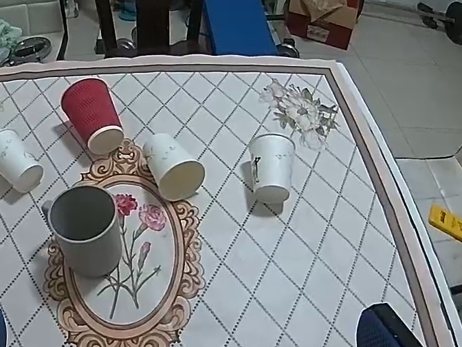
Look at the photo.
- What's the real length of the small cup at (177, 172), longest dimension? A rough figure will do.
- Somewhere around 10 cm.
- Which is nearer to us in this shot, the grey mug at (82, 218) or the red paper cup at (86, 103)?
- The grey mug.
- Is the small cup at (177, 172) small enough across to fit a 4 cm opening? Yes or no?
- No.
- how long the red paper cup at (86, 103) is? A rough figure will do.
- Approximately 13 cm.
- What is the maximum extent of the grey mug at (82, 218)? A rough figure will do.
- About 12 cm, I think.
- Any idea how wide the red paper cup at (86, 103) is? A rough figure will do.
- Just about 7 cm.
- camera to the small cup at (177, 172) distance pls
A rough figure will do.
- Roughly 60 cm from the viewpoint.
